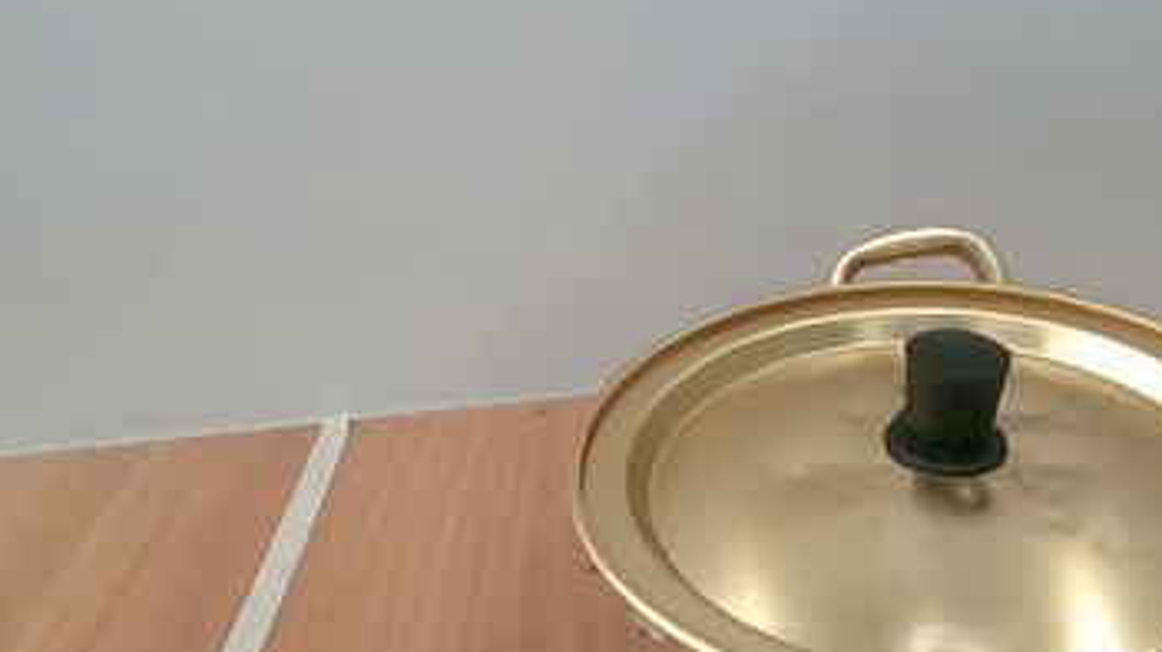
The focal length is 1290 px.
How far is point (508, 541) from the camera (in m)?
0.423
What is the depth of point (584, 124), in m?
0.450
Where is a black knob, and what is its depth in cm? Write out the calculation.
Pixel: (948, 402)
Edges: (945, 478), (951, 329)
Size in pixels = √((951 − 945)² + (478 − 329)²) = 149 px
True size ≈ 3.3 cm
Depth = focal length × true size ÷ size in pixels = 1290 × 3.3 ÷ 149 = 28.6 cm
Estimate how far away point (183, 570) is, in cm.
42.2
